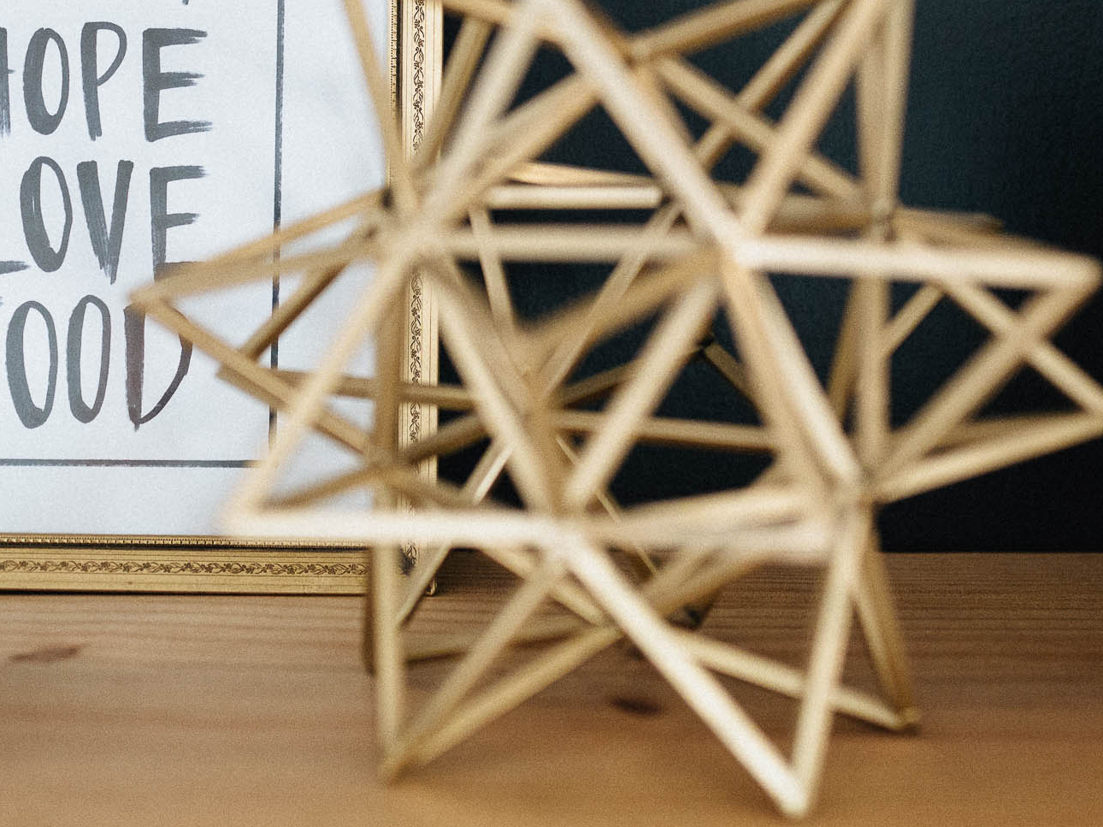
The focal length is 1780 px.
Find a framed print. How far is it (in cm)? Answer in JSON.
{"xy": [81, 87], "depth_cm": 57.7}
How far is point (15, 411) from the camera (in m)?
0.57
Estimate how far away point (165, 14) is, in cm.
57.7
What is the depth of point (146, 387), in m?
0.57
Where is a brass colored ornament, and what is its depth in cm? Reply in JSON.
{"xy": [664, 298], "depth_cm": 45.1}
